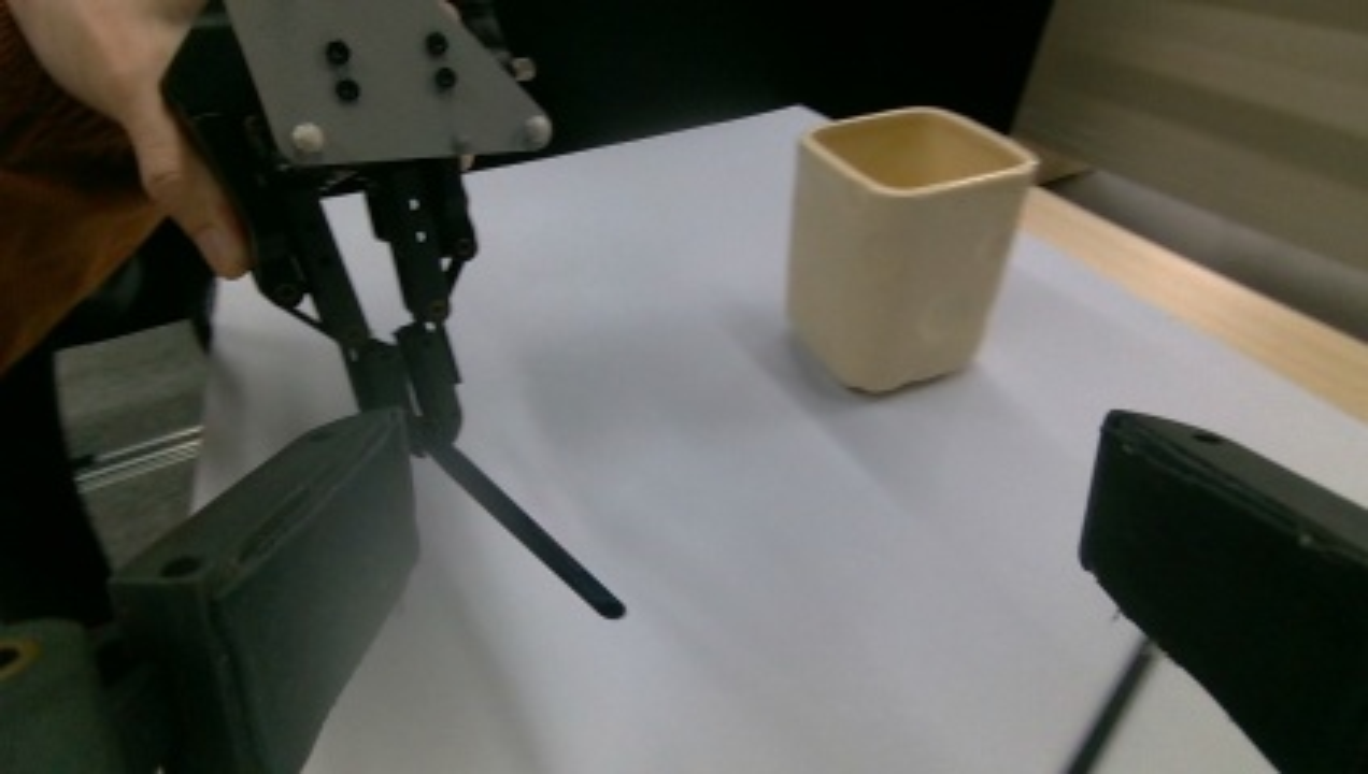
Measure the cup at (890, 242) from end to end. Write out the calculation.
True size ≈ 14.0 cm
Endpoints: (847, 386), (932, 109)
Size in the image = √((932 − 847)² + (386 − 109)²) = 290 px
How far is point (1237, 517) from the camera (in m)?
0.069
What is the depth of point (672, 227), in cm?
49.0
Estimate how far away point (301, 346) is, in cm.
39.8
